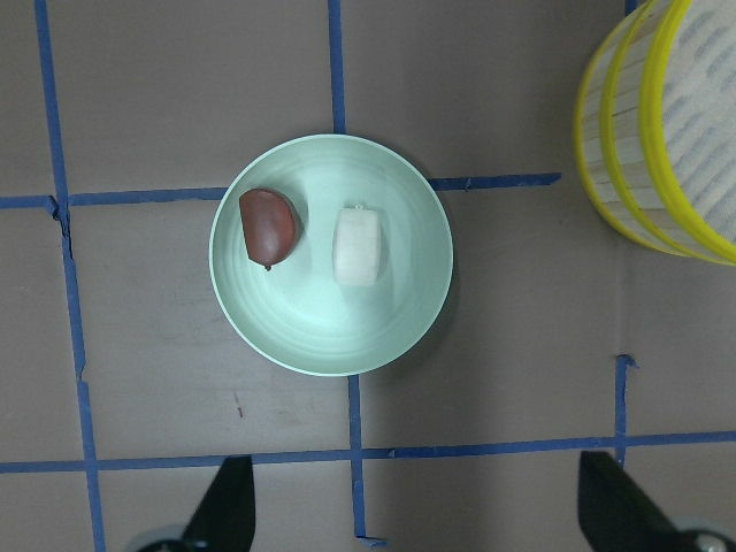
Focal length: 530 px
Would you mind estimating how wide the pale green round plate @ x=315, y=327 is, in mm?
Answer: ~200 millimeters
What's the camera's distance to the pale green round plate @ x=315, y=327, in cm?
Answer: ~46.6 centimeters
